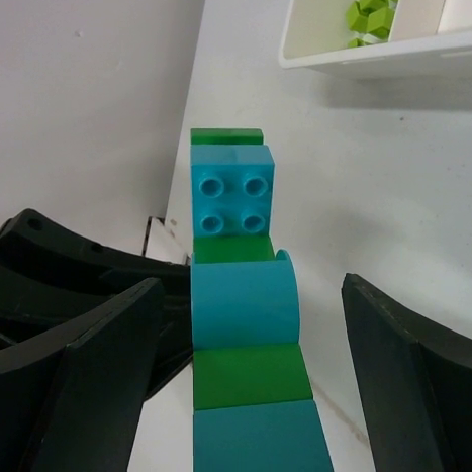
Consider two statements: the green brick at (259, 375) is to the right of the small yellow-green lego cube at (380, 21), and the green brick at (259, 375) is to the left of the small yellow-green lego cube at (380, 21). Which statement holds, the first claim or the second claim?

the second claim

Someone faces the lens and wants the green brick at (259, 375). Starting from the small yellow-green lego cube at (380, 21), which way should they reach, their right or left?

right

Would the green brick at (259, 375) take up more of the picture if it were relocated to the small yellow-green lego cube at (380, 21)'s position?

no

